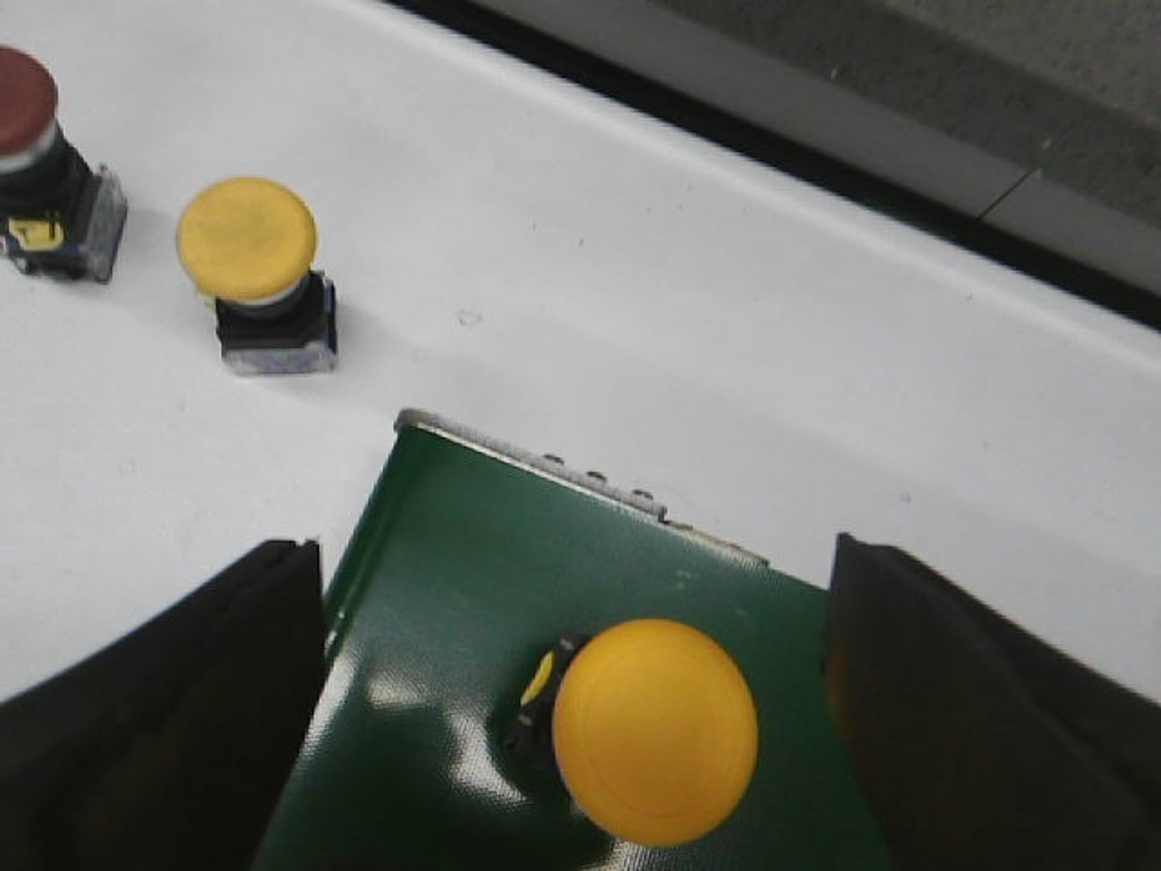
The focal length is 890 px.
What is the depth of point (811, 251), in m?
0.372
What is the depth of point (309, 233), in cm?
25.7
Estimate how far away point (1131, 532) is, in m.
0.353
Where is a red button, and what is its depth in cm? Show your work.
Location: (26, 82)
Edges: (29, 57), (29, 147)
Size in pixels = 147 - 57 = 90 px
Real size: about 2.7 cm
Distance from the camera = focal length * real size / size in pixels = 890 * 2.7 / 90 = 26.7 cm
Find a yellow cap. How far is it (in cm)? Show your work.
Location: (655, 717)
Edges: (554, 732), (757, 732)
Size in pixels = 757 - 554 = 203 px
Real size: about 3.8 cm
Distance from the camera = focal length * real size / size in pixels = 890 * 3.8 / 203 = 16.7 cm
